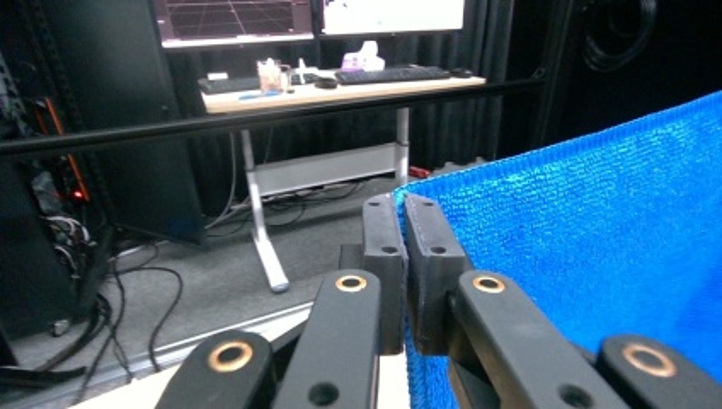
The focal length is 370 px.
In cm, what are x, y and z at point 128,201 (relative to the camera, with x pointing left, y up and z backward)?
(100.7, 0.8, -159.8)

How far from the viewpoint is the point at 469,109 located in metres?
2.466

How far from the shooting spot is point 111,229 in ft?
5.524

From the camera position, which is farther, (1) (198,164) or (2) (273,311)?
(1) (198,164)

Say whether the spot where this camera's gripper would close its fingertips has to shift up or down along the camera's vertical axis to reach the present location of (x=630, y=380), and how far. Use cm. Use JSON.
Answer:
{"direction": "down", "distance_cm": 1.8}

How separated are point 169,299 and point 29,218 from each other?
0.530m

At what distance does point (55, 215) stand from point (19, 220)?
445mm

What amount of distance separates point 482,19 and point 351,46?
34.90 inches

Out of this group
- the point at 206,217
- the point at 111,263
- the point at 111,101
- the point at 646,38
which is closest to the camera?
the point at 646,38

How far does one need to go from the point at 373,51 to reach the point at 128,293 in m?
1.364

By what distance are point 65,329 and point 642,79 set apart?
2111 mm

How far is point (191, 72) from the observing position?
1.654 meters

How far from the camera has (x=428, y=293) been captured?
3.17 inches

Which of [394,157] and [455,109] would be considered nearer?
[394,157]

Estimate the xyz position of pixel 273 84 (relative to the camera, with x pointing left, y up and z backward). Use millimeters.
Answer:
(274, 380, -1171)

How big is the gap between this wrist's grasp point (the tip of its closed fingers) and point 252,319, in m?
1.341

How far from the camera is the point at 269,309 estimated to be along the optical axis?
4.499 feet

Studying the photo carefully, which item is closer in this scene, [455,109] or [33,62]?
[33,62]

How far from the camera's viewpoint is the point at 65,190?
1.561 m

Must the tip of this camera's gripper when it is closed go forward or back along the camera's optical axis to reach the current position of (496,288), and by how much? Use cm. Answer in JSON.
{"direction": "back", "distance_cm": 4.1}

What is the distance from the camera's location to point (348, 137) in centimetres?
211.0

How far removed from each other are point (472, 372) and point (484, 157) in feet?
9.147

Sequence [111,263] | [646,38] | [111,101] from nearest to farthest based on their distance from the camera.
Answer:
[646,38], [111,101], [111,263]

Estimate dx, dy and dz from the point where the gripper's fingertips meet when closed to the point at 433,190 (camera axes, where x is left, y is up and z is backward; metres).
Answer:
(-0.019, 0.012, -0.034)

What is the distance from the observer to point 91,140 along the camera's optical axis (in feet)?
2.675

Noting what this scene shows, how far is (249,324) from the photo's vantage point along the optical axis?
130.7cm

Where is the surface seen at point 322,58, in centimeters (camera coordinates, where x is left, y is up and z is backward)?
(18.5, 73.2, -185.6)
